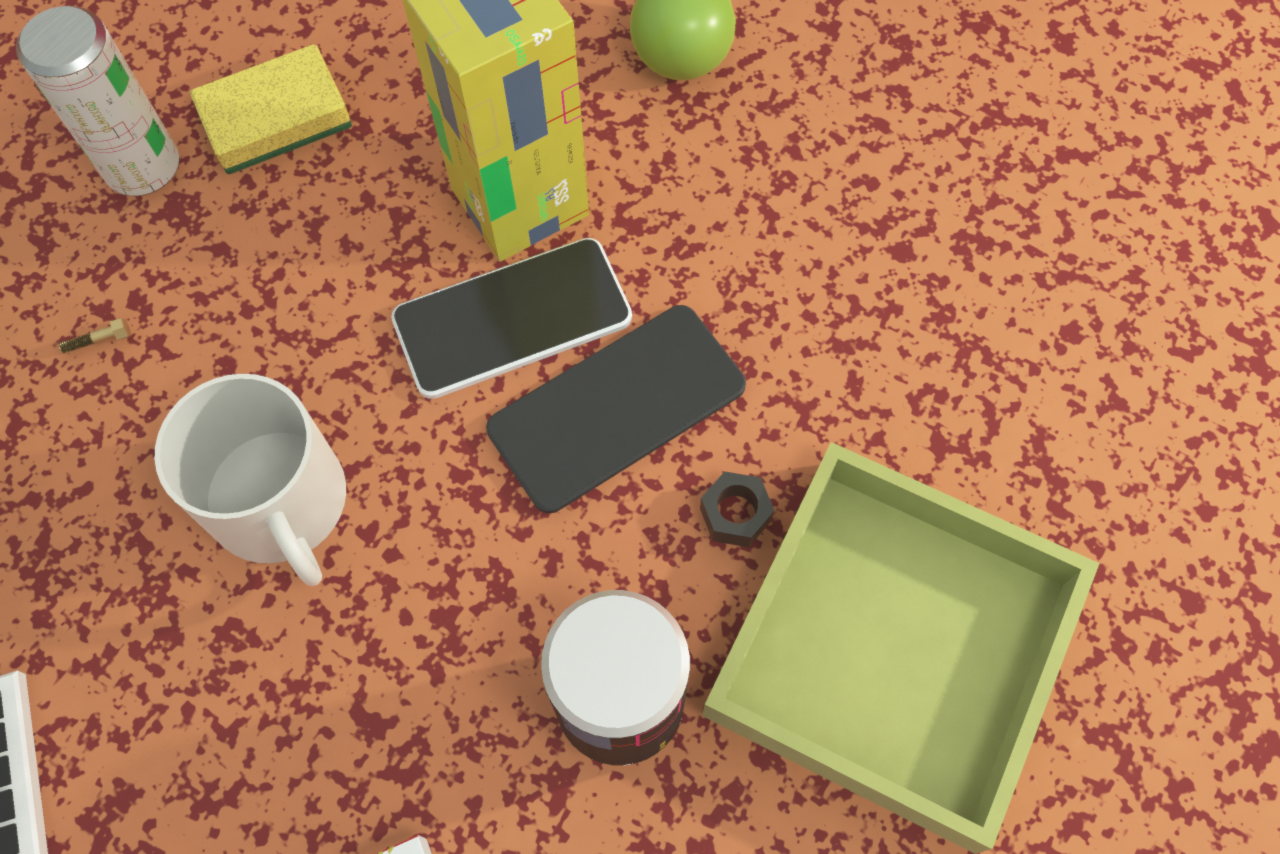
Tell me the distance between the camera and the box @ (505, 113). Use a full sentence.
The photo places the box @ (505, 113) at a depth of 0.696 m.
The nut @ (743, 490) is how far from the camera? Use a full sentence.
The distance from the camera to the nut @ (743, 490) is 0.748 m.
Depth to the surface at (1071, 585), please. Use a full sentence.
The camera is separated from the surface at (1071, 585) by 0.710 m.
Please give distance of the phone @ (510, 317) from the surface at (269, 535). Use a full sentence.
The distance from the phone @ (510, 317) to the surface at (269, 535) is 0.208 m.
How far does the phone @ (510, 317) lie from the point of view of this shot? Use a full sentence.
The distance between the lens and the phone @ (510, 317) is 0.800 m.
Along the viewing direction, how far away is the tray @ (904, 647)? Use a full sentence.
The tray @ (904, 647) has a depth from the camera of 0.720 m.
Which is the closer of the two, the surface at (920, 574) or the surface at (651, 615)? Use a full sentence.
Checking the surface at (920, 574) against the surface at (651, 615), the one with less depth is the surface at (651, 615).
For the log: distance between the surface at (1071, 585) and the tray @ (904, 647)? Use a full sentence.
The estimated distance from the tray @ (904, 647) to the surface at (1071, 585) is 0.102 m.
